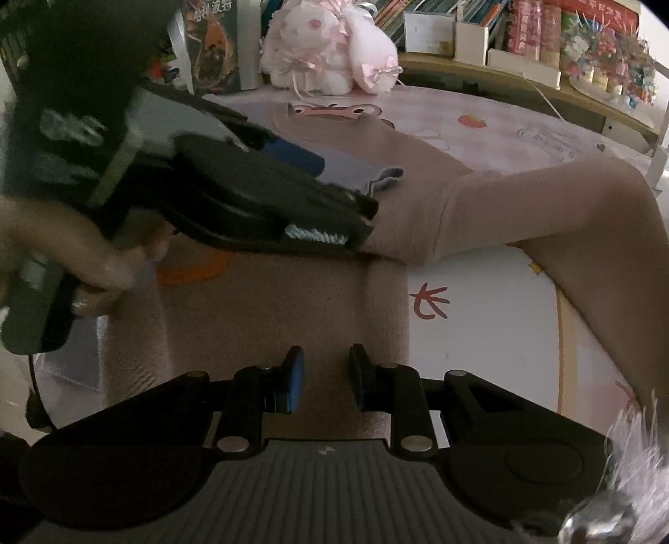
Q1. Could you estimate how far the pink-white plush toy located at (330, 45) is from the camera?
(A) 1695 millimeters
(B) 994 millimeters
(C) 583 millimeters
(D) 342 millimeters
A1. (D) 342 millimeters

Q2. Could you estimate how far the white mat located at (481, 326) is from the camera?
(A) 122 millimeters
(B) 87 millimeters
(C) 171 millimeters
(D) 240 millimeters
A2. (C) 171 millimeters

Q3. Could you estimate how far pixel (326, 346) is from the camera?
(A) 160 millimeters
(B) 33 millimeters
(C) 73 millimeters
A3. (A) 160 millimeters

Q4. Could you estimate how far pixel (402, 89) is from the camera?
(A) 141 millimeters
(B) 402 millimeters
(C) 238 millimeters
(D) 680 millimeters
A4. (B) 402 millimeters

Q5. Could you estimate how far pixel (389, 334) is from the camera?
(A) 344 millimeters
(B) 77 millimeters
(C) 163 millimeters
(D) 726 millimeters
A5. (C) 163 millimeters

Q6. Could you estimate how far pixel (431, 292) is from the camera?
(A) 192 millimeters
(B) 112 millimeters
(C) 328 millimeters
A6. (A) 192 millimeters

